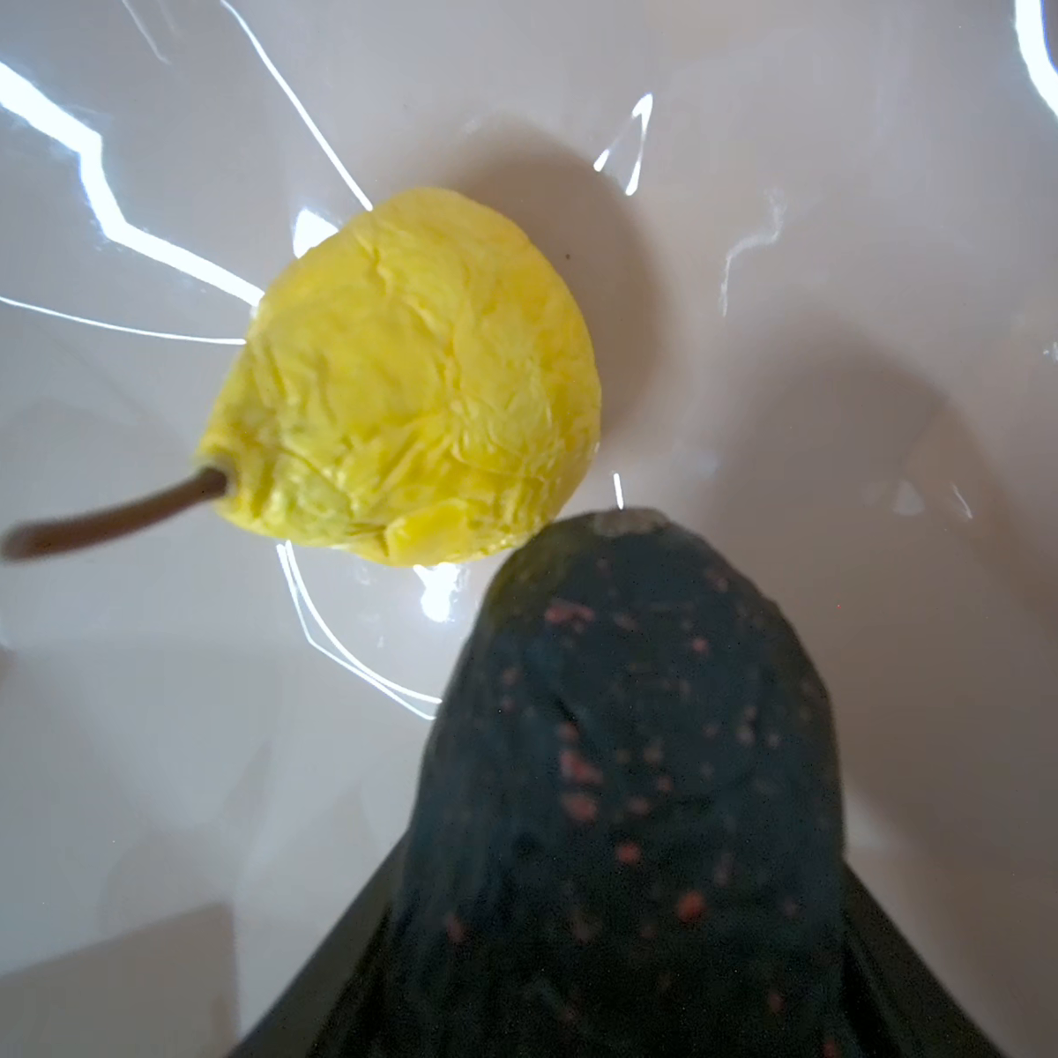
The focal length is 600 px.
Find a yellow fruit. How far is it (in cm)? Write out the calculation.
Location: (406, 420)
Endpoints: (350, 548), (500, 215)
Span in pixels = √((500 − 350)² + (548 − 215)²) = 365 px
Real span ≈ 4.9 cm
Depth = focal length × real span ÷ span in pixels = 600 × 4.9 ÷ 365 = 8.1 cm
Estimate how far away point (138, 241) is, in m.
0.11
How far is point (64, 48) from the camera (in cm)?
9.0
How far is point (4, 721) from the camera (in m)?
0.12
